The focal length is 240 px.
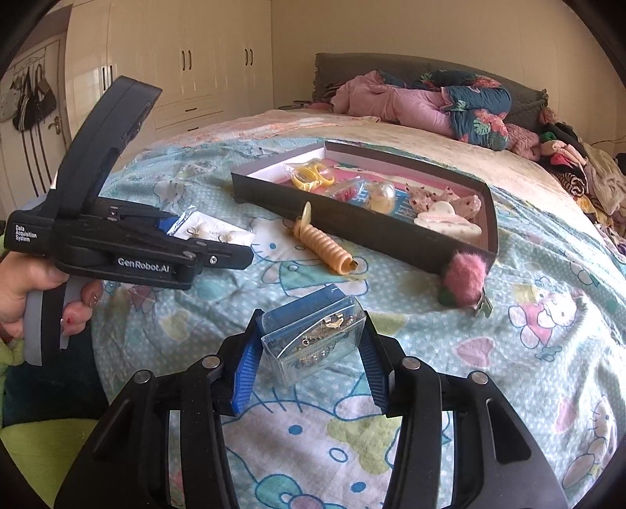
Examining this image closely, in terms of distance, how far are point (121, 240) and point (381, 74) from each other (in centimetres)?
210.7

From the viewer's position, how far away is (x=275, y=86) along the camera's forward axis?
2389mm

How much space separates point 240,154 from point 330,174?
9.65 inches

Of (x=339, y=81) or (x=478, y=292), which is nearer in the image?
(x=478, y=292)

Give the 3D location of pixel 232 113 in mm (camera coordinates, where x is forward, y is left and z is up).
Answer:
(2180, 851, 1555)

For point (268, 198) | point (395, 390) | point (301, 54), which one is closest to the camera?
point (395, 390)

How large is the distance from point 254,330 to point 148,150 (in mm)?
745

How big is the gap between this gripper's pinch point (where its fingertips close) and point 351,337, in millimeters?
31

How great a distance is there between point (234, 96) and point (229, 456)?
282.2 cm

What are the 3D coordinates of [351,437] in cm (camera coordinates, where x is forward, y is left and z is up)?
(9.4, -2.0, -9.1)

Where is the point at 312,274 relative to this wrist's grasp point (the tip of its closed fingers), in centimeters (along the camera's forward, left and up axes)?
(5.4, 0.0, 2.3)

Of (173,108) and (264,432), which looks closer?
(264,432)

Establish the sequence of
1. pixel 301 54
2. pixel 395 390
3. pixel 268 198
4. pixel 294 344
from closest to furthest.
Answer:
1. pixel 395 390
2. pixel 294 344
3. pixel 268 198
4. pixel 301 54

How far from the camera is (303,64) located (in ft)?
6.64

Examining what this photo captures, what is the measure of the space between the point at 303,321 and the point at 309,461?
74 millimetres

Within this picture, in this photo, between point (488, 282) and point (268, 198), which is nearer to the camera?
point (488, 282)

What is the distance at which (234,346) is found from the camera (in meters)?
0.09

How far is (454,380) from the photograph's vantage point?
2.57 inches

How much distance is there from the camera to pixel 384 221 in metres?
0.19

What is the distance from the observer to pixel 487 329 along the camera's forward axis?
131mm

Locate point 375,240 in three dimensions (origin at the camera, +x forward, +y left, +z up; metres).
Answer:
(0.203, -0.056, 0.014)

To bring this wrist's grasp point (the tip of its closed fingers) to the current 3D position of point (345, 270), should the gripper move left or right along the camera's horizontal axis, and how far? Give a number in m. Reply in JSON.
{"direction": "right", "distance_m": 0.026}

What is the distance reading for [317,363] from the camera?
0.10 meters

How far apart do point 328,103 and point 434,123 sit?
1.03 metres

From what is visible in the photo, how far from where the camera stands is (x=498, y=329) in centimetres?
12.9

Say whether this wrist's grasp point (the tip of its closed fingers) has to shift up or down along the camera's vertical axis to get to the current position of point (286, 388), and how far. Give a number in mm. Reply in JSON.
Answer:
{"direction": "down", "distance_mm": 36}

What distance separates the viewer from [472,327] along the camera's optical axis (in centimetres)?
13.4
